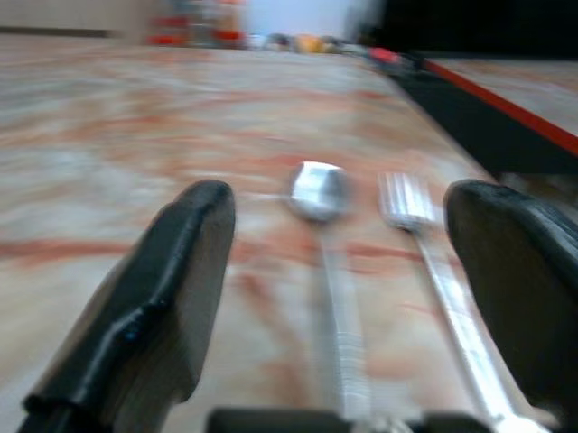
| proximity winner pixel (405,161) vs pixel (32,243) | pixel (32,243) |
| the spoon at (318,191) or pixel (226,253) nearer camera | pixel (226,253) |
| est. distance the spoon at (318,191) to pixel (388,144) (inches) | 6.1 |
| which nearer pixel (388,144) or pixel (199,241) | pixel (199,241) |
| camera depth of pixel (246,241) (inches) | 8.5 |
| pixel (97,237) distance from lens (inches) | 8.4 |
